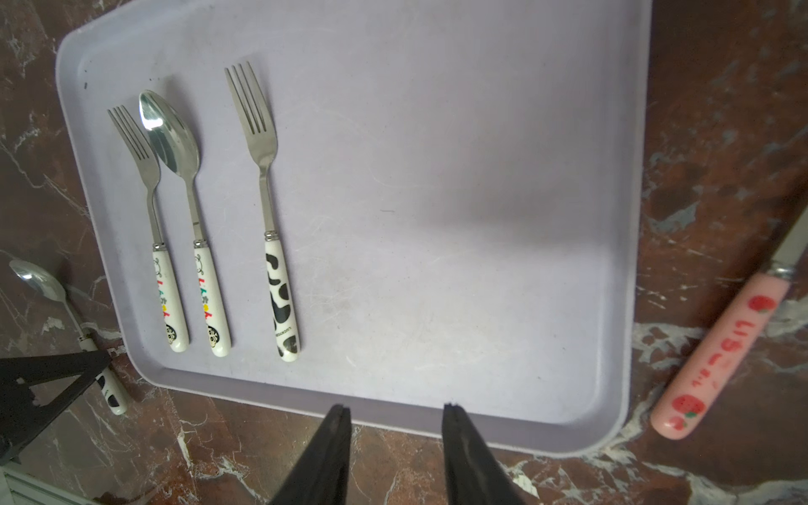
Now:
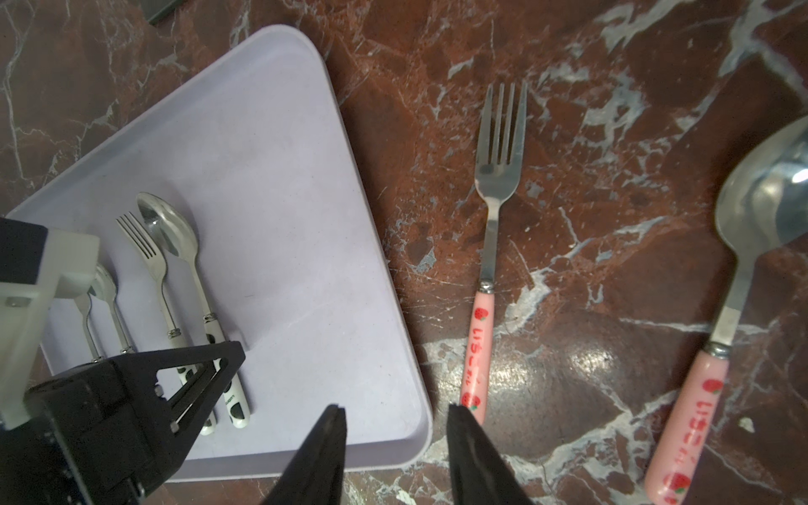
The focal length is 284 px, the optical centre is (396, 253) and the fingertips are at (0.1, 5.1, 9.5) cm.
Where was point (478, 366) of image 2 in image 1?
[723, 368]
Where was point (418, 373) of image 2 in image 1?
[616, 356]
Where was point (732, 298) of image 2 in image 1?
out of view
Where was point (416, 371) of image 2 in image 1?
[612, 353]
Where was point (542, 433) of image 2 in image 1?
[757, 461]
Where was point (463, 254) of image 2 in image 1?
[744, 220]
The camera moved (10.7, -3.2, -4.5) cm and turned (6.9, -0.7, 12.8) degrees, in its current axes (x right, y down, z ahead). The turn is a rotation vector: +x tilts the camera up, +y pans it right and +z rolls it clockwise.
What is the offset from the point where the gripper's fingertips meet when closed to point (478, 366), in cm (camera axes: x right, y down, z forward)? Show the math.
Match in image 1: (723, 368)
Lens distortion: small
With the camera's turn undone = (723, 368) rotated by (-6.9, 0.7, -12.8) degrees = (768, 329)
Disparity in x = 768 - 478 = 290 px
Pixels from centre = 768 - 396 = 372 px
Depth = (focal length × move right - pixels from centre × move ahead) / disparity = (284 × 10.7 - 372 × (-4.5)) / 290 = (3038.8 - (-1674)) / 290 = 4712.8 / 290 = 16.3 cm
Right of the camera ≈ 4.7 cm
Down from the camera ≈ 6.0 cm
From the fingertips = (right, down, depth) - fingertips = (4.7, 6.0, 16.3) - (0.1, 5.1, 9.5) = (4.6, 0.9, 6.8) cm
Would the fingertips close on that exact spot? no
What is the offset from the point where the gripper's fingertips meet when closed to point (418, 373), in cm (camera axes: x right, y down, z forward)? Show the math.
Match in image 1: (616, 356)
Lens distortion: small
With the camera's turn undone = (616, 356) rotated by (-6.9, 0.7, -12.8) degrees = (653, 342)
Disparity in x = 653 - 418 = 235 px
Pixels from centre = 653 - 396 = 257 px
Depth = (focal length × move right - pixels from centre × move ahead) / disparity = (284 × 10.7 - 257 × (-4.5)) / 235 = (3038.8 - (-1156.5)) / 235 = 4195.3 / 235 = 17.9 cm
Right of the camera ≈ 1.3 cm
Down from the camera ≈ 7.1 cm
From the fingertips = (right, down, depth) - fingertips = (1.3, 7.1, 17.9) - (0.1, 5.1, 9.5) = (1.2, 2.0, 8.4) cm
Would the fingertips close on that exact spot? no
